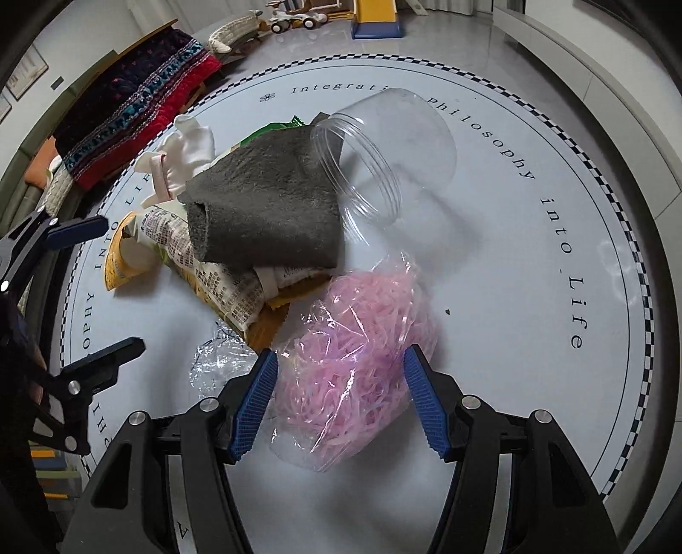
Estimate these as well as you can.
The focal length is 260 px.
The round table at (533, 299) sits 14.8 centimeters from the camera.
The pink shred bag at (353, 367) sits 10.8 centimeters from the camera.
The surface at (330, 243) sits 16.4 centimeters from the camera.
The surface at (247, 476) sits 14.0 centimeters from the camera.
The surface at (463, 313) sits 15.5 centimeters from the camera.
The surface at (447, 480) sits 12.1 centimeters from the camera.
